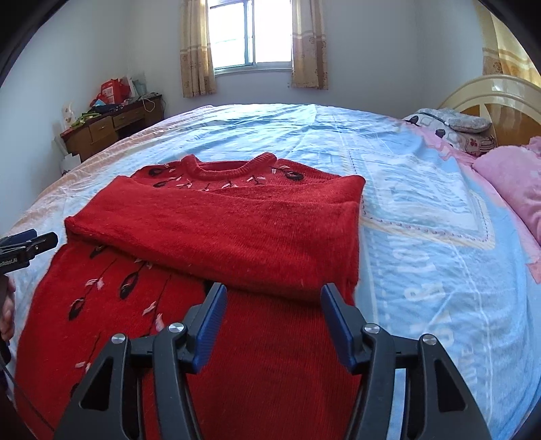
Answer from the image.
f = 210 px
[INFO] the surface at [249, 261] depth (cm): 15.0
[INFO] the surface at [287, 335] depth (cm): 11.7
[INFO] the surface at [209, 87] depth (cm): 175.1
